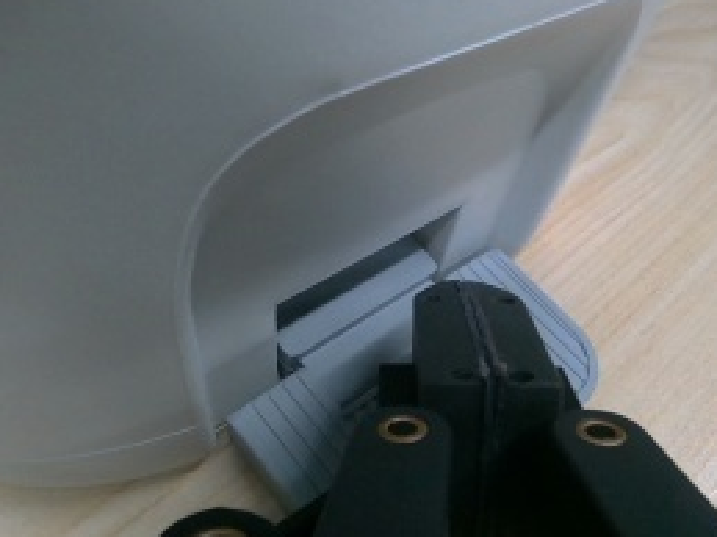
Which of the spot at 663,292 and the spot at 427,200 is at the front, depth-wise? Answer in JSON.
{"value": "spot at 427,200"}
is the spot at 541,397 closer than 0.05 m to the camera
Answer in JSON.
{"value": false}
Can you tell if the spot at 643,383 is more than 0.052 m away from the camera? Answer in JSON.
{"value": true}
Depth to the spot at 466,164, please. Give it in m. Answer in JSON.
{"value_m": 0.096}
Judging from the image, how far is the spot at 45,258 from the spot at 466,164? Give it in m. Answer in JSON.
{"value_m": 0.063}
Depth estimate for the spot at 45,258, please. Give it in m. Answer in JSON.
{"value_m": 0.054}
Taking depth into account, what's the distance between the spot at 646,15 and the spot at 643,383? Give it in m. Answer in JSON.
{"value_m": 0.079}
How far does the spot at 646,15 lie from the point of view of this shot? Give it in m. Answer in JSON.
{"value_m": 0.083}
